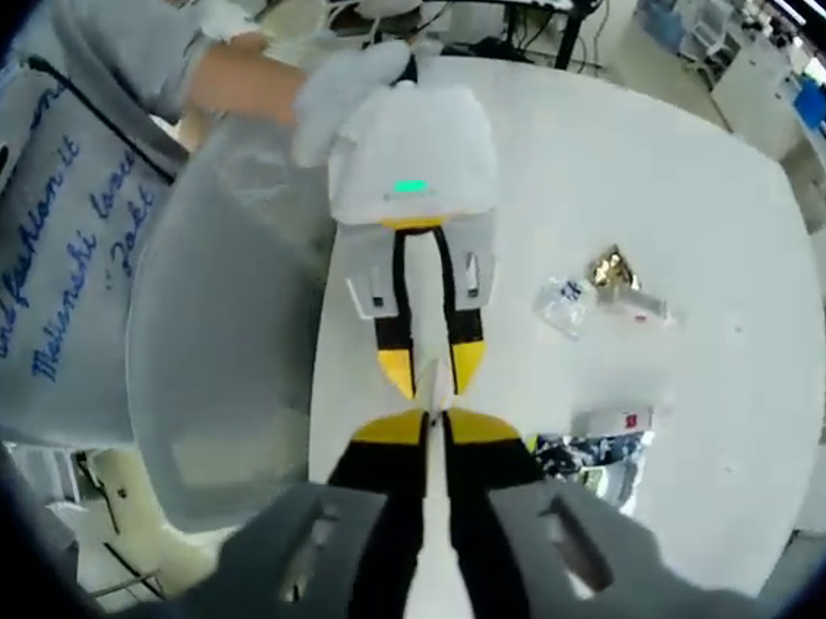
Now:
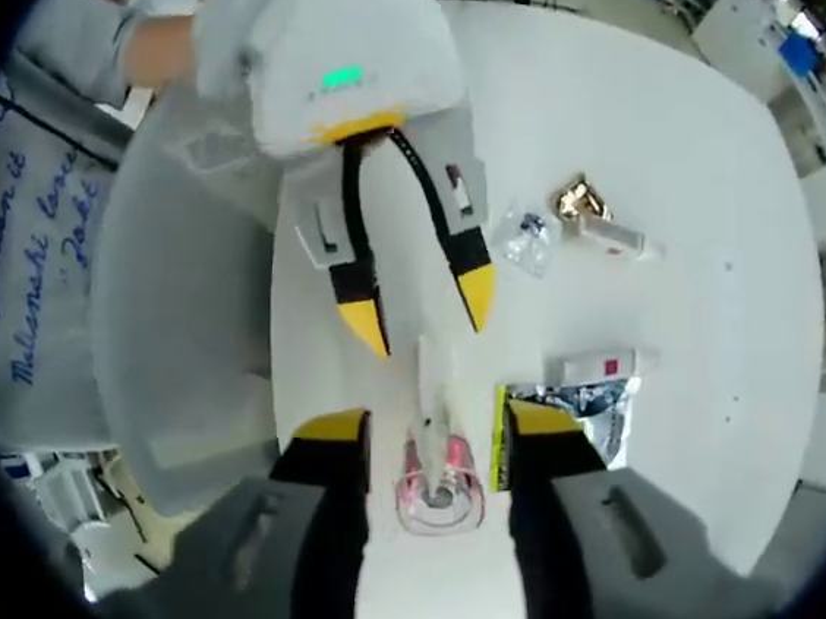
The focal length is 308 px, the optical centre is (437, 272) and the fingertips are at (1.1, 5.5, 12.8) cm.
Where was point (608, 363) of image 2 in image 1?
[629, 418]
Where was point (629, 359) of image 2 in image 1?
[646, 414]
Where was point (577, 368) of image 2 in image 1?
[601, 421]
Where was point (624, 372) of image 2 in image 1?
[642, 426]
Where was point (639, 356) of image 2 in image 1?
[655, 412]
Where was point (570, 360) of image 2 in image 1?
[595, 414]
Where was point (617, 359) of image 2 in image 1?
[636, 414]
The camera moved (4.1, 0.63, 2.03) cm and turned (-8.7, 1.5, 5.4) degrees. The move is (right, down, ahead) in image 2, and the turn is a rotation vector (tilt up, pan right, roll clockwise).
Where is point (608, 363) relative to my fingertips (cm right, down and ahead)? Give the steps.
Match in image 1: (629, 418)
Lens distortion: too large to triangulate
Estimated depth ≈ 24.7 cm
Right of the camera ≈ 16.0 cm
Down from the camera ≈ 8.6 cm
From the fingertips = (right, down, depth) - fingertips = (16.0, 8.6, 24.7) - (1.1, 5.5, 12.8) = (14.9, 3.1, 11.9) cm
Between the fingers? no
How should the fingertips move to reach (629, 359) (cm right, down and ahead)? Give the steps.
Match in image 1: (646, 414)
Lens distortion: too large to triangulate
Estimated depth ≈ 24.8 cm
Right of the camera ≈ 18.5 cm
Down from the camera ≈ 8.5 cm
From the fingertips = (right, down, depth) - fingertips = (18.5, 8.5, 24.8) - (1.1, 5.5, 12.8) = (17.4, 3.0, 12.0) cm
Between the fingers? no
